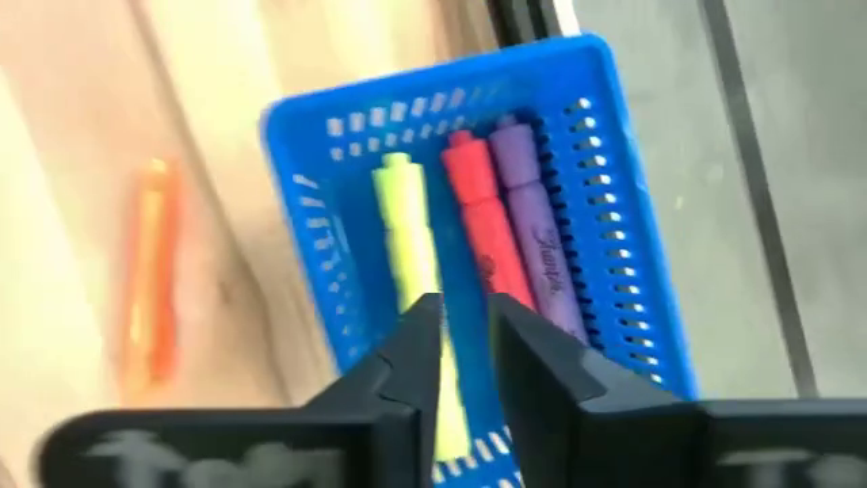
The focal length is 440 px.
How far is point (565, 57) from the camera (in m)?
0.14
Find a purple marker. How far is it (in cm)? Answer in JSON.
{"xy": [527, 204], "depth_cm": 18.5}
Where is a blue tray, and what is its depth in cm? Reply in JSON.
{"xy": [630, 216], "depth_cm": 15.5}
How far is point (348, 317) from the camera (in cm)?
14.7
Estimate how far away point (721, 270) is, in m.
1.05
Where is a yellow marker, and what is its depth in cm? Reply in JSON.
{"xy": [405, 258], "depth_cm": 17.2}
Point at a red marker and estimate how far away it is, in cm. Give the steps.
Location: (473, 204)
Opposite edges: (466, 228), (507, 216)
Apparent size = sqrt((507 - 466)**2 + (228 - 216)**2) = 43 px
Actual size ~ 1.8 cm
Depth = focal length * actual size / apparent size = 440 * 1.8 / 43 = 18.4 cm
